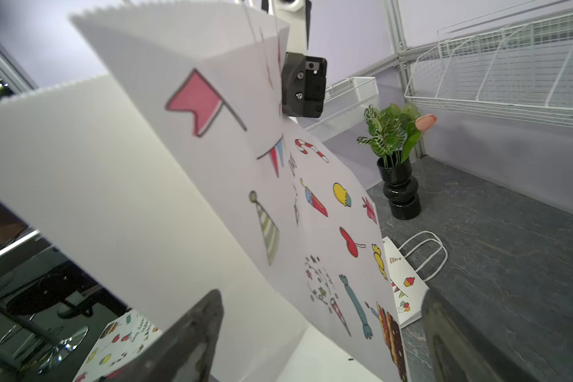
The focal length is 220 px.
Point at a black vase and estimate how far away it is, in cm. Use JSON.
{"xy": [401, 183], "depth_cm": 63.3}
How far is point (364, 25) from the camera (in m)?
0.747
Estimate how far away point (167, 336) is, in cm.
6.8
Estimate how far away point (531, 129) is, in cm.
52.5
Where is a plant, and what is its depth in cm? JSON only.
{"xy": [394, 132], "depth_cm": 56.4}
